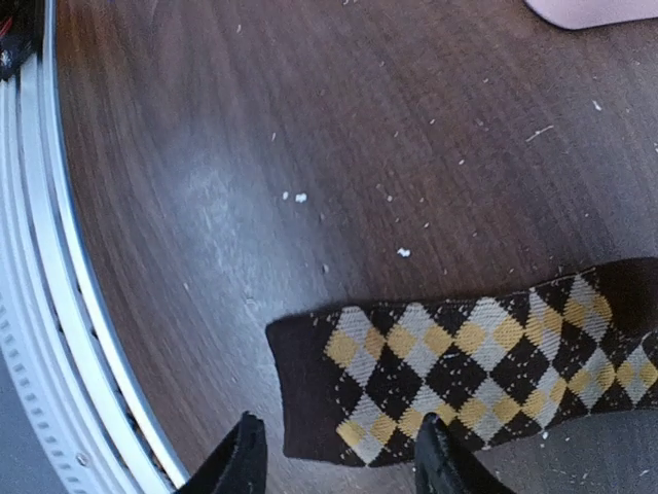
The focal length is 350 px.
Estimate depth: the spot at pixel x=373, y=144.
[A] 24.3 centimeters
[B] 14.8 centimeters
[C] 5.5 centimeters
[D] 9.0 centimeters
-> [B] 14.8 centimeters
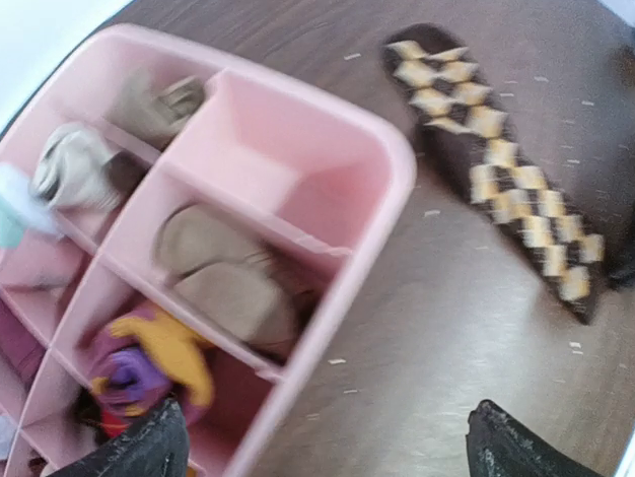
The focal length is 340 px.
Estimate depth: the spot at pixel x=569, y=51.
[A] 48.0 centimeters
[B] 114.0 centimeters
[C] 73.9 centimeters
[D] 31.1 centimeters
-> [D] 31.1 centimeters
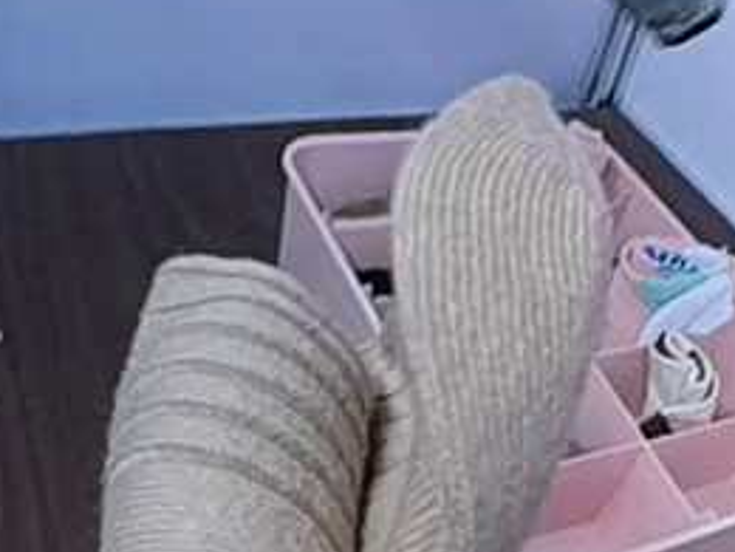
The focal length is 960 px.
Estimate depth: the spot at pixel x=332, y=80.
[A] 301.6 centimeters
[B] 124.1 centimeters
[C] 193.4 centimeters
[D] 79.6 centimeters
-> [D] 79.6 centimeters
